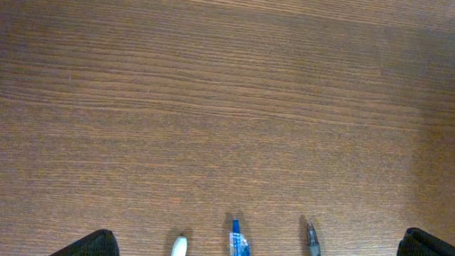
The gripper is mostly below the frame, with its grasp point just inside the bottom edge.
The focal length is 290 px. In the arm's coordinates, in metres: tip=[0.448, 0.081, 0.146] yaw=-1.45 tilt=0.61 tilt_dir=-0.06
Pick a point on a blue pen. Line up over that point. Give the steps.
Blue pen: at (239, 244)
Where the gripper would land: (238, 207)
Gap right in the picture: about 0.001 m
Gap up in the picture: about -0.029 m
Picture right, in the arm's axes = (cos(yaw), sin(yaw)) = (cos(-1.45), sin(-1.45)) = (0.121, -0.993)
Picture up, in the arm's axes = (-sin(yaw), cos(yaw)) = (0.993, 0.121)
Move = gap right * picture right + gap up * picture up = 0.001 * (0.121, -0.993) + (-0.029) * (0.993, 0.121) = (-0.029, -0.005) m
Target = tip + move = (0.448, 0.081) + (-0.029, -0.005) = (0.419, 0.076) m
Length of the move = sqrt((-0.029)^2 + (-0.005)^2) = 0.029 m
Lined up to begin with (within 0.02 m)? 0.029 >= 0.02, so no
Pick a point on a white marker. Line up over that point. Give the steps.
White marker: at (179, 248)
Where the gripper would land: (238, 207)
Gap right in the picture: about -0.046 m
Gap up in the picture: about -0.032 m
Picture right, in the arm's axes = (cos(yaw), sin(yaw)) = (cos(-1.45), sin(-1.45)) = (0.121, -0.993)
Picture up, in the arm's axes = (-sin(yaw), cos(yaw)) = (0.993, 0.121)
Move = gap right * picture right + gap up * picture up = -0.046 * (0.121, -0.993) + (-0.032) * (0.993, 0.121) = (-0.037, 0.042) m
Target = tip + move = (0.448, 0.081) + (-0.037, 0.042) = (0.411, 0.123) m
Length of the move = sqrt((-0.037)^2 + 0.042^2) = 0.056 m
Lined up to begin with (within 0.02 m)? 0.056 >= 0.02, so no
